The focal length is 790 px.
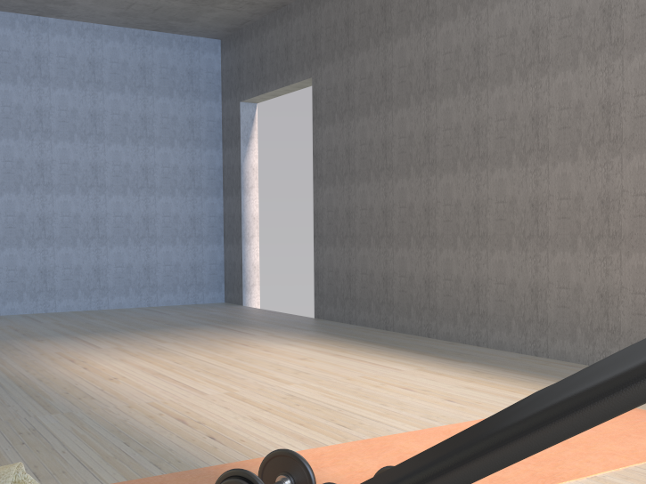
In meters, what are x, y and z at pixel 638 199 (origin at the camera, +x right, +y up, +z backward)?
(1.60, 0.21, -3.99)

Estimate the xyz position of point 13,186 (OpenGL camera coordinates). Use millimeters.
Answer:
(-2843, 510, -7326)

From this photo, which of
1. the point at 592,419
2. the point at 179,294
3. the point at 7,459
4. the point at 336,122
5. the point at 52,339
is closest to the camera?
the point at 592,419

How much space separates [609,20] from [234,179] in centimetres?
469

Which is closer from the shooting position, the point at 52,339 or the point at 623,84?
the point at 623,84

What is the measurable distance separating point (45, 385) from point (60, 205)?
3990mm

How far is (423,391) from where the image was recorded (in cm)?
363

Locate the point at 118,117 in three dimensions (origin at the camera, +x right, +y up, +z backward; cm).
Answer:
(-201, 122, -783)

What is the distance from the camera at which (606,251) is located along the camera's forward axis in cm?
416

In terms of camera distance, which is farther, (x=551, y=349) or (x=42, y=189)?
(x=42, y=189)

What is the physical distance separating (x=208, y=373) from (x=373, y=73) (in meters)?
2.86

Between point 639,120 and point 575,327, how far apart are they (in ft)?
3.81

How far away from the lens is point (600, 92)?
4194 millimetres

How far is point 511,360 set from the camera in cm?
445

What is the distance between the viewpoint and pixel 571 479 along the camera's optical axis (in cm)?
230

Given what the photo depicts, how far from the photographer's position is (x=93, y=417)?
10.4 feet

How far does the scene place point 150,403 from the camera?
3.42 m

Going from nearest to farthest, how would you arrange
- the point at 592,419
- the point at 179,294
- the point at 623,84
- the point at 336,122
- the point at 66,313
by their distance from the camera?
1. the point at 592,419
2. the point at 623,84
3. the point at 336,122
4. the point at 66,313
5. the point at 179,294

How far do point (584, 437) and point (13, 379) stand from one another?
2.81 m

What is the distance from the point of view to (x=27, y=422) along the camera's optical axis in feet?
10.2

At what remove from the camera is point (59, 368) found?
4344mm

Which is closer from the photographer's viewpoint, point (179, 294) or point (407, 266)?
point (407, 266)

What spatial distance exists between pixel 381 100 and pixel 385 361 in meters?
2.25
